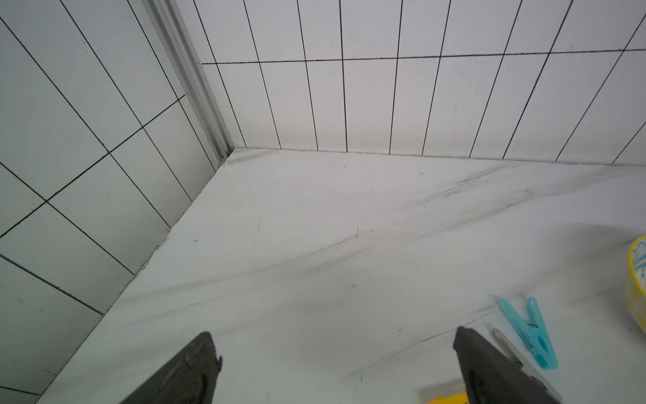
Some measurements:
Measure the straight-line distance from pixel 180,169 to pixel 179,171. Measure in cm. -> 0.4 centimetres
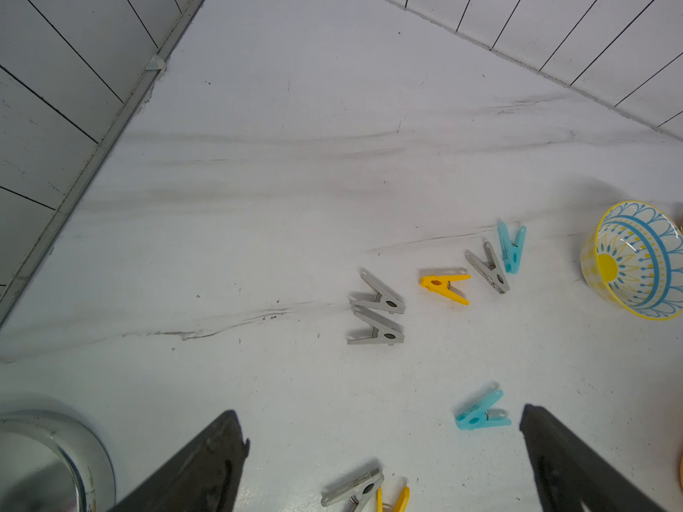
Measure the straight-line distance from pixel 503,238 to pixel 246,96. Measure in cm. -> 32.7 centimetres
